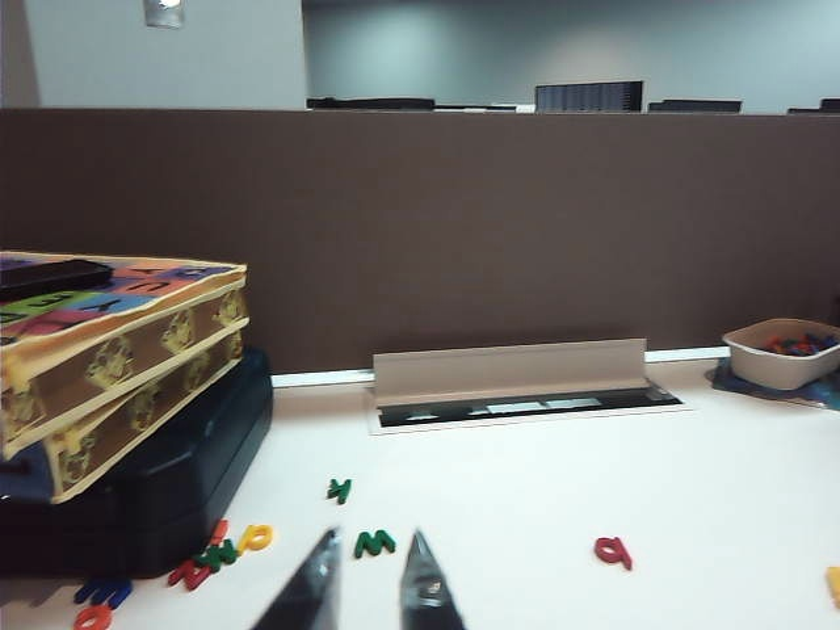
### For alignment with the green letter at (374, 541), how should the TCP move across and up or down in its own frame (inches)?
1.5 left, then 12.1 down

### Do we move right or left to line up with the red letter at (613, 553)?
right

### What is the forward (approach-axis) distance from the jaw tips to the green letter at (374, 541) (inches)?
10.4

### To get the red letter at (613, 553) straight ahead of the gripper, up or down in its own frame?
down

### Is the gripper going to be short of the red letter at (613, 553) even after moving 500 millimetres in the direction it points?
no

